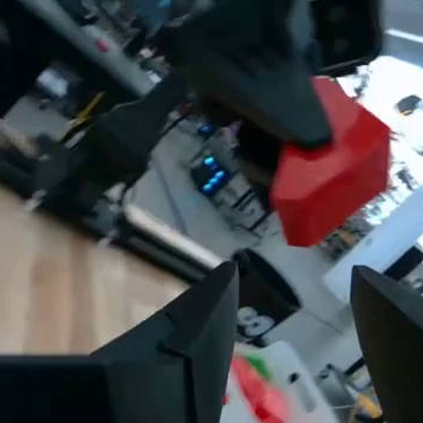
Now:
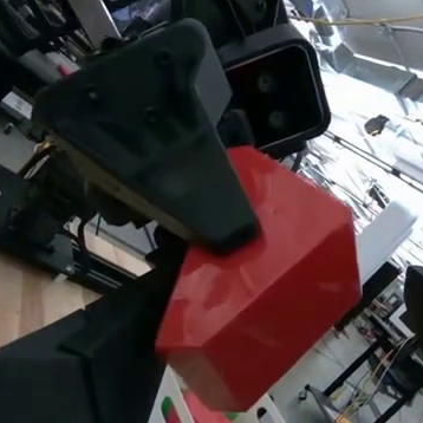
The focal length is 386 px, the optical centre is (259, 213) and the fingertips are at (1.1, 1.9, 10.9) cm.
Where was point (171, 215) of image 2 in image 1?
[273, 121]
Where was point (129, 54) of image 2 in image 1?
out of view
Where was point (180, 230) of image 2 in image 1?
[279, 132]
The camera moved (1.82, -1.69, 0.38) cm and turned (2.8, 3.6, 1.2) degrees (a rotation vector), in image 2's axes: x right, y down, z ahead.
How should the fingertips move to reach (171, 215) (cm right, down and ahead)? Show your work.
Match in image 1: (273, 121)
Lens distortion: small
With the camera's turn undone = (273, 121) rotated by (-2.8, -3.6, -1.2) degrees = (247, 141)
Parallax in x = 247 - 171 = 76 px
Pixels from centre = 247 - 259 = -12 px
Depth = (focal length × move right - pixels from centre × move ahead) / parallax = (386 × 1.82 - (-12) × 0.38) / 76 = (702.52 - (-4.56)) / 76 = 707.08 / 76 = 9.3 cm
Right of the camera = (x - centre x) × depth / focal length = (171 - 259) × 9.3 / 386 = -2.1 cm
Down from the camera = (y - centre y) × depth / focal length = (215 - 213) × 9.3 / 386 = 0.0 cm
Offset = (right, down, depth) - fingertips = (-2.1, 0.0, 9.3) - (1.1, 1.9, 10.9) = (-3.2, -1.9, -1.6) cm
Between the fingers? no
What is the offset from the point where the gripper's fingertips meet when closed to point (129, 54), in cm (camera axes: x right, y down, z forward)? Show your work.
Match in image 1: out of view, so can't triangulate
Depth ≈ 11.5 cm
Right of the camera = (x - centre x) × depth / focal length = (129 - 259) × 11.5 / 386 = -3.9 cm
Down from the camera = (y - centre y) × depth / focal length = (54 - 213) × 11.5 / 386 = -4.7 cm
Offset = (right, down, depth) - fingertips = (-3.9, -4.7, 11.5) - (1.1, 1.9, 10.9) = (-5.0, -6.6, 0.6) cm
Between the fingers? no
